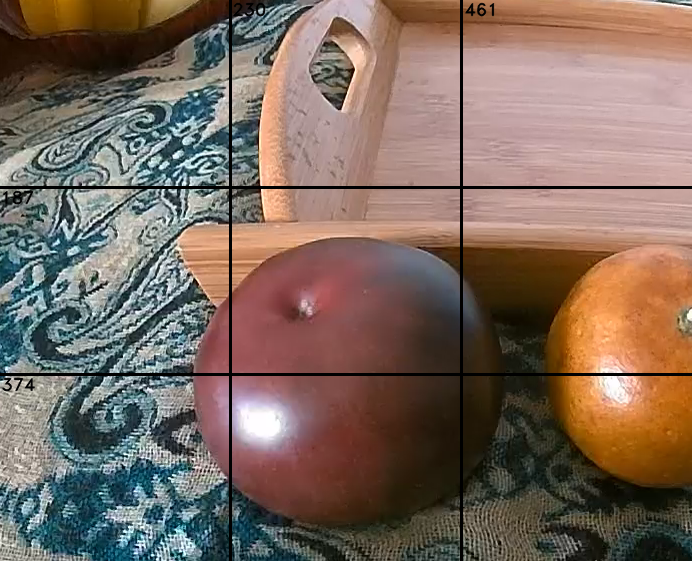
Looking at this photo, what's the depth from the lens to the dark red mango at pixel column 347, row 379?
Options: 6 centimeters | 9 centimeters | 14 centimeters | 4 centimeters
14 centimeters
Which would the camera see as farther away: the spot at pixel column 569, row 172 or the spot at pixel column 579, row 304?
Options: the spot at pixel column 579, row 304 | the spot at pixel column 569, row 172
the spot at pixel column 569, row 172
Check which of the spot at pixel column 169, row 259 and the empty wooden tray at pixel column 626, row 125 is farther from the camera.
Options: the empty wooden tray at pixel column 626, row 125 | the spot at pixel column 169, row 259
the empty wooden tray at pixel column 626, row 125
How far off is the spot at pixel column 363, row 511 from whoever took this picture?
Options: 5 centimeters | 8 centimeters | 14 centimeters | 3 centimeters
14 centimeters
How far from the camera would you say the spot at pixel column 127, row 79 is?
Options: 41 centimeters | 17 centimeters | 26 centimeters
41 centimeters
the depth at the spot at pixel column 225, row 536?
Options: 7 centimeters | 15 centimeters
15 centimeters
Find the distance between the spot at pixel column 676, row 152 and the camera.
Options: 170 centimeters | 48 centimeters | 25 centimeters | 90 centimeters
25 centimeters
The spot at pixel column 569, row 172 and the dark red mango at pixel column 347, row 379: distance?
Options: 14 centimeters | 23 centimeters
14 centimeters
